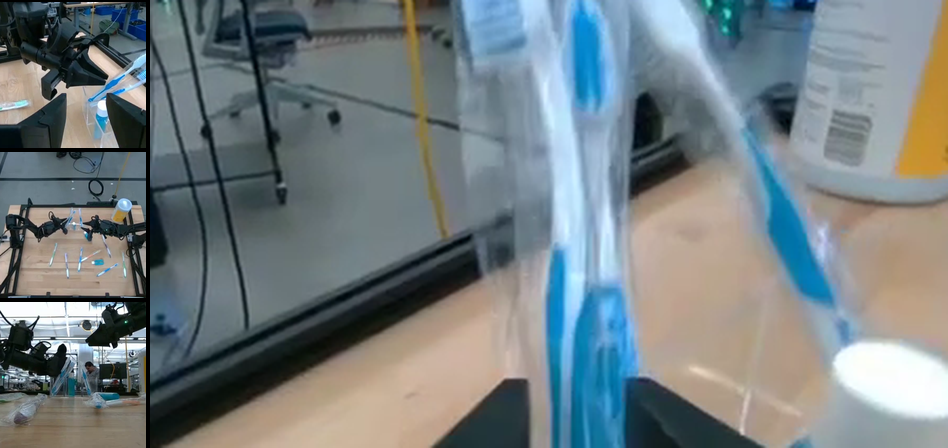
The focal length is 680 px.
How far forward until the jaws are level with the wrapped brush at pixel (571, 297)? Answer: 1.8 centimetres
